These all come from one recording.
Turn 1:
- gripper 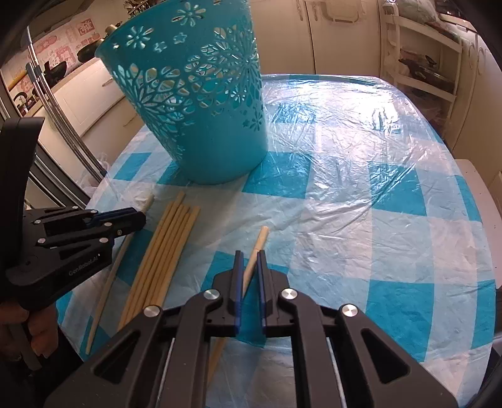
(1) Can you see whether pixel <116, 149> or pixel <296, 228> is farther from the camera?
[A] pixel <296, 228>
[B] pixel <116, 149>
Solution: B
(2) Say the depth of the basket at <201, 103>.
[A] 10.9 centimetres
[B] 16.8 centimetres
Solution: A
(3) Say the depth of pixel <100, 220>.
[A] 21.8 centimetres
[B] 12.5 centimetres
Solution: B
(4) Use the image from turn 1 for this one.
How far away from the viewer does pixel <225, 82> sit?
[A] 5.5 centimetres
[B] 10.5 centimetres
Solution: B
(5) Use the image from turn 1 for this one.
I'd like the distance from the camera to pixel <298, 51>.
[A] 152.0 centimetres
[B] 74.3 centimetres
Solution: B
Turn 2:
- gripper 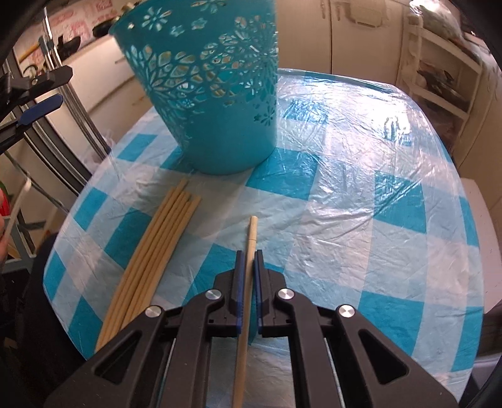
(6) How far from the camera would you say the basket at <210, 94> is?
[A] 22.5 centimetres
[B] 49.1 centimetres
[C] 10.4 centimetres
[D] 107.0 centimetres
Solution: C
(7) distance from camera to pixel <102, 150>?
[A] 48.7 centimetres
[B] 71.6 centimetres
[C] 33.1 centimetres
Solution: A
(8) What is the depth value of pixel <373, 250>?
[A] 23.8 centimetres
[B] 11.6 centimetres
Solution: B
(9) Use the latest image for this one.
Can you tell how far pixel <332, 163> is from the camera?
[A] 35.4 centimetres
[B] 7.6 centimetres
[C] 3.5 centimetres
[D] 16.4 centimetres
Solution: D
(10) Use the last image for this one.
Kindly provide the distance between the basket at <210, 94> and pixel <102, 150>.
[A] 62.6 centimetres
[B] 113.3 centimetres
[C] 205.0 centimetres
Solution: A
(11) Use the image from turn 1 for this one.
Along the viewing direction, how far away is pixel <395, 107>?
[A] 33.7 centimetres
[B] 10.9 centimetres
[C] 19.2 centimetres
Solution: C
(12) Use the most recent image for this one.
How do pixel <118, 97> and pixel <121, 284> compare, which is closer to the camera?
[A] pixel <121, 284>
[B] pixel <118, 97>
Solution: A
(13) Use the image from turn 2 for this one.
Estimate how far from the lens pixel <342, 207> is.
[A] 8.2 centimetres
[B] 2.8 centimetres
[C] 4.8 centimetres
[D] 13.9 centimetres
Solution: D
